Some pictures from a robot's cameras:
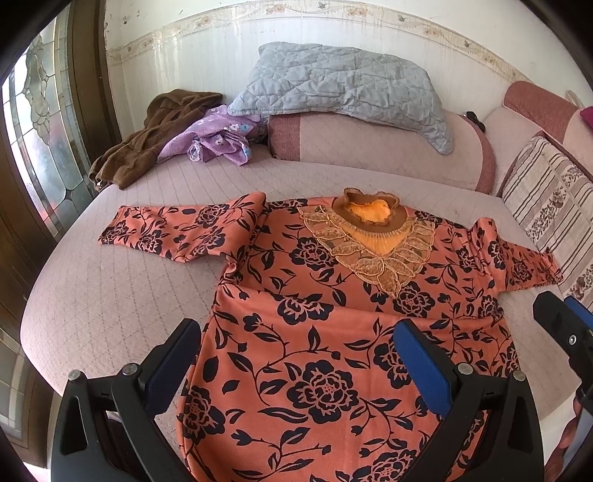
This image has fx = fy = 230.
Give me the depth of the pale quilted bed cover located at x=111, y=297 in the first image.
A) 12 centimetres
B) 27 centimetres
B

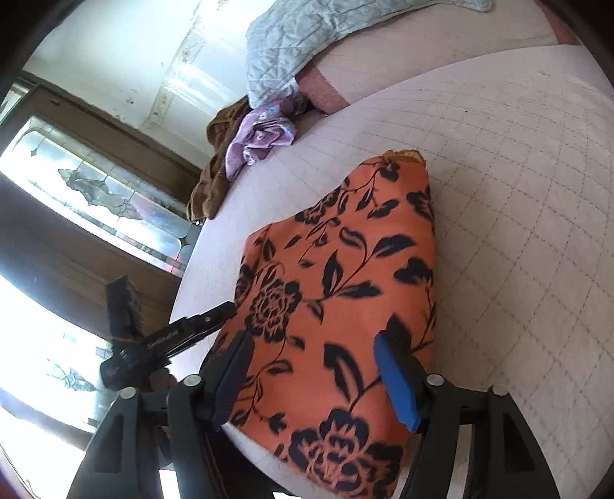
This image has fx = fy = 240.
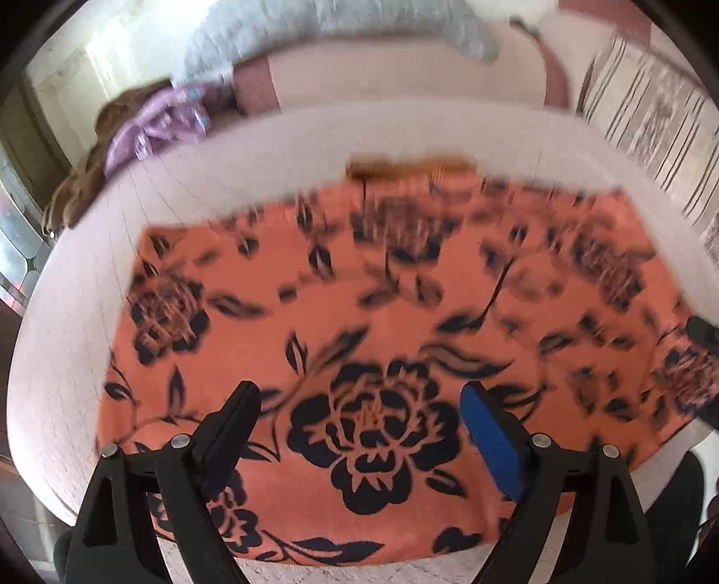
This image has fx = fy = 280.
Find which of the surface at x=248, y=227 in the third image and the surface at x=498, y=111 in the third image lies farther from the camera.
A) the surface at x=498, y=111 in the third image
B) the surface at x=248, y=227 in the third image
A

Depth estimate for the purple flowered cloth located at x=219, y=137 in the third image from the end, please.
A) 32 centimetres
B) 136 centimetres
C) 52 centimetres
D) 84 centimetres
C

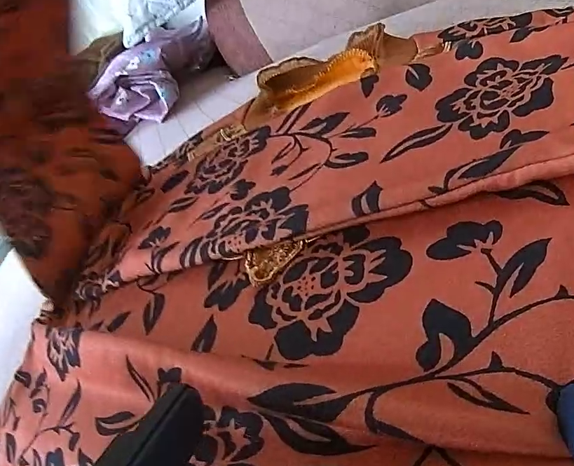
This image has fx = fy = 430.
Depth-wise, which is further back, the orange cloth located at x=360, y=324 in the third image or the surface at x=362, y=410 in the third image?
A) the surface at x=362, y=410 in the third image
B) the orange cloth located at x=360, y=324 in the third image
B

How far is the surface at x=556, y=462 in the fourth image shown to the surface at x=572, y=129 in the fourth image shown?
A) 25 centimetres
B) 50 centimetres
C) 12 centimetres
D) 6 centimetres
C

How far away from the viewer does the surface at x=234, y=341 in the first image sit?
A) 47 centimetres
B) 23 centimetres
B

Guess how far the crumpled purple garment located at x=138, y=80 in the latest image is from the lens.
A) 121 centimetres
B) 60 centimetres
B

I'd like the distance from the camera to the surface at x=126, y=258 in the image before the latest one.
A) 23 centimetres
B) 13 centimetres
A

